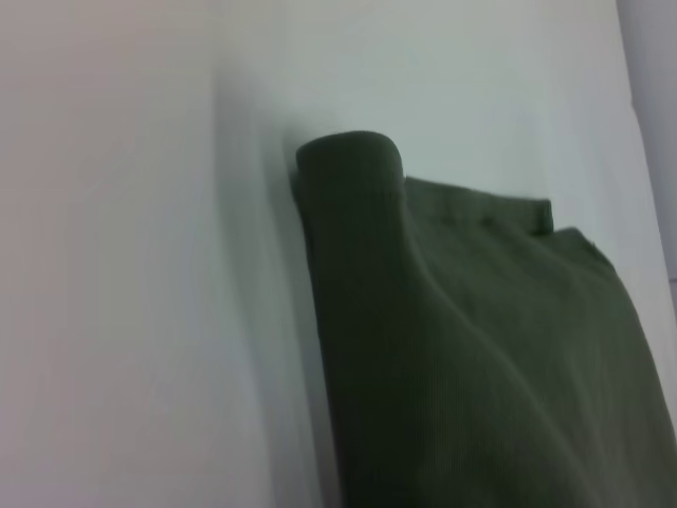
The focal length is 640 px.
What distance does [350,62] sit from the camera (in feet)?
0.79

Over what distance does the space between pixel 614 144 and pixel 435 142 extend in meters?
0.39

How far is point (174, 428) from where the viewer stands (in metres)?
0.15

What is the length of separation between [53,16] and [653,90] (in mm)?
754

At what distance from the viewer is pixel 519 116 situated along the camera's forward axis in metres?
0.39

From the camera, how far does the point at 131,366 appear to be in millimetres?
141

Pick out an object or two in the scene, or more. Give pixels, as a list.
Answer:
- rounded lip (354,175)

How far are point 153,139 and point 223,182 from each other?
23 millimetres

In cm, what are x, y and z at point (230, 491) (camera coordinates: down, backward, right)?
(5.6, -15.5, -2.4)

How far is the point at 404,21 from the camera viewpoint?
28.7cm

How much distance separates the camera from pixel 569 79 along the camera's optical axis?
513mm

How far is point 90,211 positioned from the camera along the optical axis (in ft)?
0.46

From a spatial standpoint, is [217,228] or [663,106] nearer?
[217,228]

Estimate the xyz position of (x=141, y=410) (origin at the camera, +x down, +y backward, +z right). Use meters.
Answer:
(0.033, -0.141, -0.041)

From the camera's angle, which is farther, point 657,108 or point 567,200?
point 657,108

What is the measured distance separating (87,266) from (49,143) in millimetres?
27

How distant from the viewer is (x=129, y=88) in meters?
0.15

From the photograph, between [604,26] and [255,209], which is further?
[604,26]
